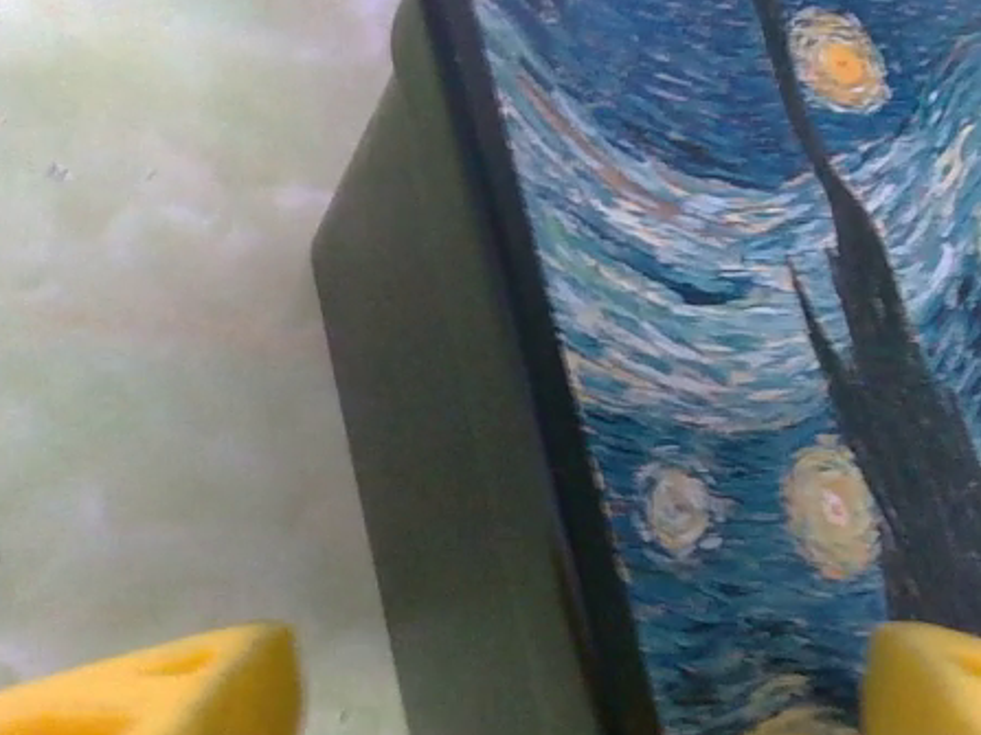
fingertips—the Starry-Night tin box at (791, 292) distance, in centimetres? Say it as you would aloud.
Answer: Five centimetres.
